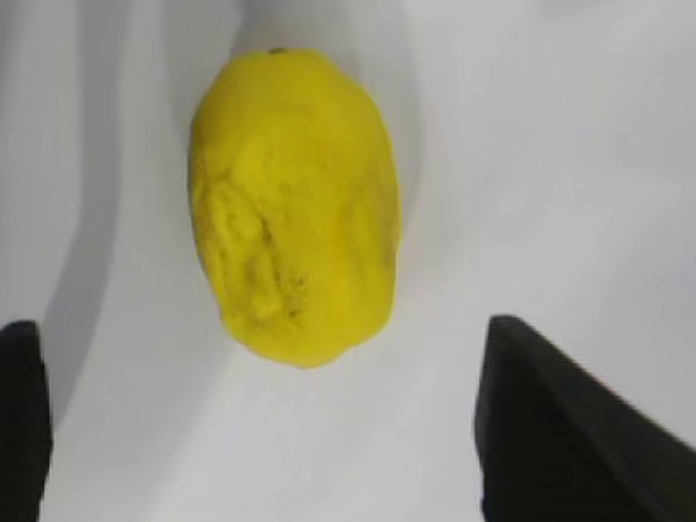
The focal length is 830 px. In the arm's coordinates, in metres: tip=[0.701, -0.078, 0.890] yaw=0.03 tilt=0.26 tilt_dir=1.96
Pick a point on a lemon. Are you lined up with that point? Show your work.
Lemon: at (295, 207)
Going straight down, the gripper lands at: (278, 269)
Offset right in the picture ≈ 0.003 m
Offset up in the picture ≈ 0.014 m
Picture right, in the arm's axes = (cos(yaw), sin(yaw)) = (cos(0.03), sin(0.03)) = (1.000, 0.030)
Picture up, in the arm's axes = (-sin(yaw), cos(yaw)) = (-0.030, 1.000)
Move = offset right · picture right + offset up · picture up = 0.003 · (1.000, 0.030) + 0.014 · (-0.030, 1.000) = (0.003, 0.014) m
Target = tip + move = (0.701, -0.078) + (0.003, 0.014) = (0.704, -0.064) m
Length of the move = √(0.003² + 0.014²) = 0.014 m
Lined up (within 0.02 m)? 0.014 < 0.02, so yes
